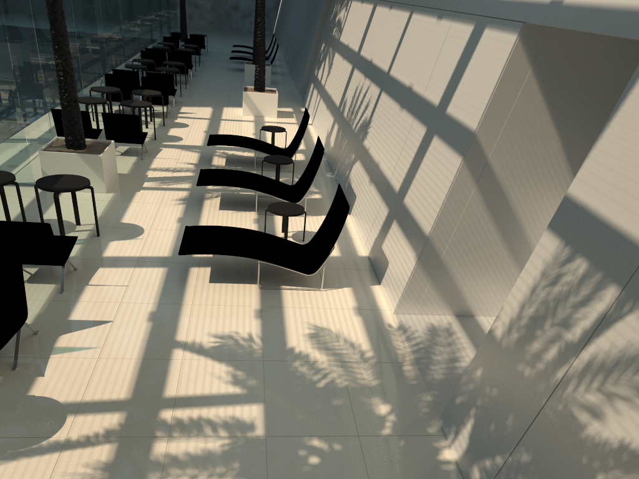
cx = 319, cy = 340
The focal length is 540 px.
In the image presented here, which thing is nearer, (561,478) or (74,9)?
(561,478)

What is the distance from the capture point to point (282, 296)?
6.87 meters

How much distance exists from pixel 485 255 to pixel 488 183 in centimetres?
87

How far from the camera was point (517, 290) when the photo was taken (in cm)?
433

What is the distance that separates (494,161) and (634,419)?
3659 millimetres

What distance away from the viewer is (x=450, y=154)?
20.0 feet

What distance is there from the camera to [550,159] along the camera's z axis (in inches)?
231

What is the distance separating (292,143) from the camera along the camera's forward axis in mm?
11756

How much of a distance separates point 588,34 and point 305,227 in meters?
4.74

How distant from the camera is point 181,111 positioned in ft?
50.5

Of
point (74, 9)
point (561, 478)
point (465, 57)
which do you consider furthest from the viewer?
point (74, 9)

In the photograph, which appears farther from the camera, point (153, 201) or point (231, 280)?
point (153, 201)

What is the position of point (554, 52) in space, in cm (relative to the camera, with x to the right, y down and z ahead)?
(228, -280, 528)

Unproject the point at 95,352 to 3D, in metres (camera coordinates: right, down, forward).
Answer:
(-2.28, 0.12, 5.52)

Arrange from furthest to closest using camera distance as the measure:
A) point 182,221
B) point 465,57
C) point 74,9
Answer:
point 74,9, point 182,221, point 465,57

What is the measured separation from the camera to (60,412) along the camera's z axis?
4737 millimetres

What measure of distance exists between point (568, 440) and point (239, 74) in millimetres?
22809

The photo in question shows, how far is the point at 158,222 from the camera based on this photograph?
849cm

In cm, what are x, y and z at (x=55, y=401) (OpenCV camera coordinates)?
(-235, 55, 485)

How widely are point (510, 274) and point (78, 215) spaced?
6148 millimetres

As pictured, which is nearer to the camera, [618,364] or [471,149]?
[618,364]

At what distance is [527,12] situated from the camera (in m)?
5.08

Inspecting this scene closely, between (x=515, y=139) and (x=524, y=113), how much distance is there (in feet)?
0.84
